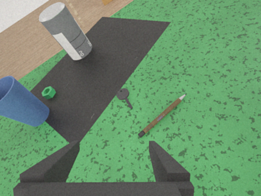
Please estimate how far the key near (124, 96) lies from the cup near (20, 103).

7.4 inches.

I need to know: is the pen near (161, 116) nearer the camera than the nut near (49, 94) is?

Yes.

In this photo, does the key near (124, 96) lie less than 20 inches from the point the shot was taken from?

Yes.

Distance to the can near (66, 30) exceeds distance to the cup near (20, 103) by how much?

2.7 inches.

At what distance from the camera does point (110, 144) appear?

10.3 inches.

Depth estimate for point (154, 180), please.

8.3 inches.

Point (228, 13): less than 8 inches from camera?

No.

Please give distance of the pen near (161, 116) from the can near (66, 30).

11.2 inches.

